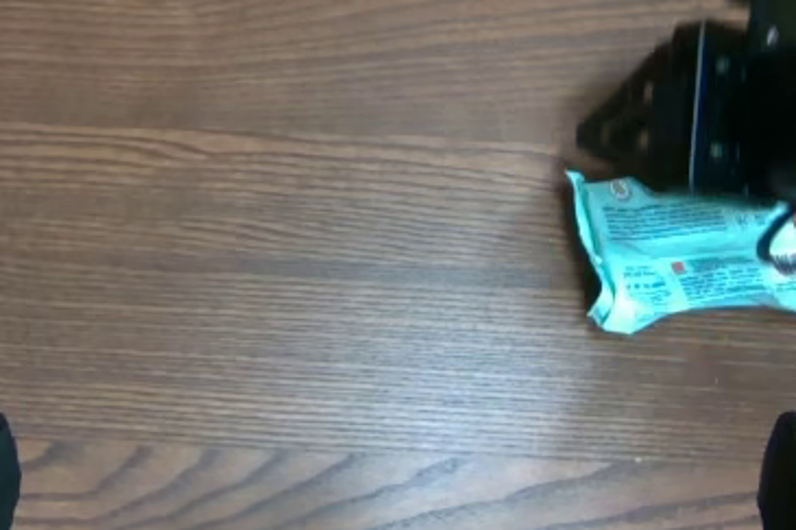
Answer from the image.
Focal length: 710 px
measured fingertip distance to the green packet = 29.6 centimeters
